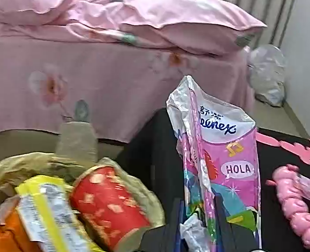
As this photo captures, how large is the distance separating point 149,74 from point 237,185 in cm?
50.5

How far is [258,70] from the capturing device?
1.861 meters

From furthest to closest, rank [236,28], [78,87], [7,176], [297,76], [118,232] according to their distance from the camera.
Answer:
[297,76] → [78,87] → [236,28] → [7,176] → [118,232]

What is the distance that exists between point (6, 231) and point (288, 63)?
223.6 cm

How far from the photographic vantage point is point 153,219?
28.8 centimetres

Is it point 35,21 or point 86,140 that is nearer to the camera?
point 86,140

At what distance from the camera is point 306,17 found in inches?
68.11

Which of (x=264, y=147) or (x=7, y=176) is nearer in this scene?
(x=7, y=176)

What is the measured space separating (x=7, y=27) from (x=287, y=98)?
193.2 centimetres

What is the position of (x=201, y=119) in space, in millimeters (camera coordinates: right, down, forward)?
(27, -4, 156)

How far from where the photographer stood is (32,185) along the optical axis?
27.6cm

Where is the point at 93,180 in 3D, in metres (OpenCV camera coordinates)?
(-0.067, 0.057, 0.284)

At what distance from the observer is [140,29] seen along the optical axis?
1.866 ft

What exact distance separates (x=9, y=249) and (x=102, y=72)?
469mm

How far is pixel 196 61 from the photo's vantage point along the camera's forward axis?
0.588 meters

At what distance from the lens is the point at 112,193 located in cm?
27.7

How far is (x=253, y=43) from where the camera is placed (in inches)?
88.33

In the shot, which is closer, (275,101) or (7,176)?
(7,176)

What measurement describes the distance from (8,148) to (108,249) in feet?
2.135

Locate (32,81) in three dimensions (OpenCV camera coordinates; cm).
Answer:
(-32.2, -11.9, 64.8)

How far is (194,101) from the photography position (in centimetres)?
15.3

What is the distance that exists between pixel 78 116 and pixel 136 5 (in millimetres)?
309

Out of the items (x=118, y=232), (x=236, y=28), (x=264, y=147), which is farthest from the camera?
(x=236, y=28)
